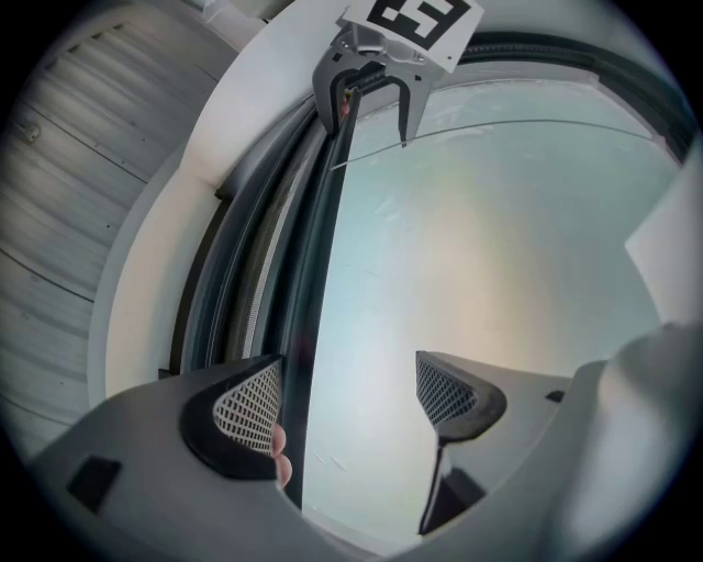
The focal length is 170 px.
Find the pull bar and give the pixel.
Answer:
[313,254]

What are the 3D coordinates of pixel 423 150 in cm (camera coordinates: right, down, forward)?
(10.4, -18.9, 19.7)

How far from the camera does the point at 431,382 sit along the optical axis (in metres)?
0.07

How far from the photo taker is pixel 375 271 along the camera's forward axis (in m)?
0.17

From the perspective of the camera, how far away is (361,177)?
0.789 ft

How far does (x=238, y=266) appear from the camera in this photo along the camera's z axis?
0.472 ft

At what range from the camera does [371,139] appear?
0.905ft

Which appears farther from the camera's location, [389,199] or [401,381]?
[389,199]

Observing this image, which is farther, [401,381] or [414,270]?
[414,270]

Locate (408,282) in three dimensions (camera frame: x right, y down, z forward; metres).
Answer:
(0.051, 0.003, 0.149)

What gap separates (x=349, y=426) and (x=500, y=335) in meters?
0.15

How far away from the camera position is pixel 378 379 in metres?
0.13

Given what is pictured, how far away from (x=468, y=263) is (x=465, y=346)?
68 mm

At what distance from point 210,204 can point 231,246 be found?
85.3cm

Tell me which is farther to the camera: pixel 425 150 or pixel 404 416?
pixel 425 150

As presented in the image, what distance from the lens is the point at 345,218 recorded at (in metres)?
0.22

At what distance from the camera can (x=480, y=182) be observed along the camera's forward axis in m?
0.14

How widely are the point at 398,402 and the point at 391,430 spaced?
1.05 inches
